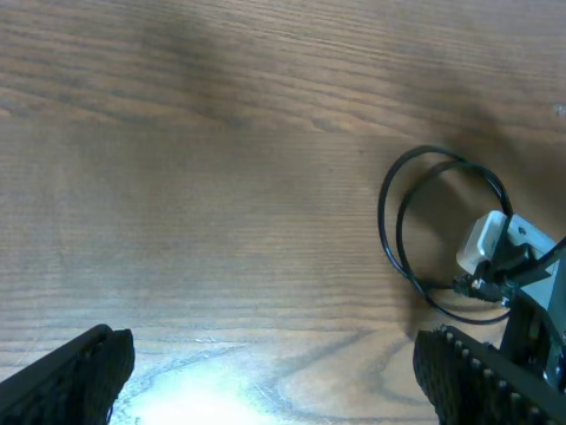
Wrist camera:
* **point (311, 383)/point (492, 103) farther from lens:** point (492, 103)
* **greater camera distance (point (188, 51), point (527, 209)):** point (527, 209)
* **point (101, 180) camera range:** 29.1 centimeters
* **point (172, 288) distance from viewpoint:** 29.5 centimeters
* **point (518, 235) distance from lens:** 24.8 centimeters
